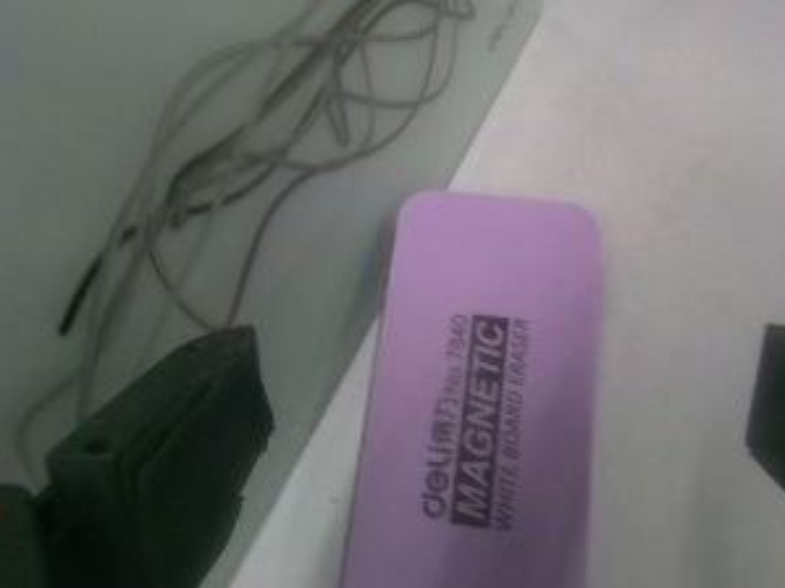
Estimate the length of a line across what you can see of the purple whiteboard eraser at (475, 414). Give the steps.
True span ~ 4.9 cm
Opposite edges: (368, 409), (588, 420)
Apparent span = sqrt((588 - 368)**2 + (420 - 409)**2) = 220 px
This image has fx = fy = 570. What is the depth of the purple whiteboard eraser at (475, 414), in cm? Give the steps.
Distance = focal length * true span / apparent span = 570 * 4.9 / 220 = 12.7 cm
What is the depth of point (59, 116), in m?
0.08
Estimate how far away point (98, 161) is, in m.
0.09
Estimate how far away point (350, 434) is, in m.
0.15
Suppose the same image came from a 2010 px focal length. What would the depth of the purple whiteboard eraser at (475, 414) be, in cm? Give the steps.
Distance = focal length * true span / apparent span = 2010 * 4.9 / 220 = 44.8 cm
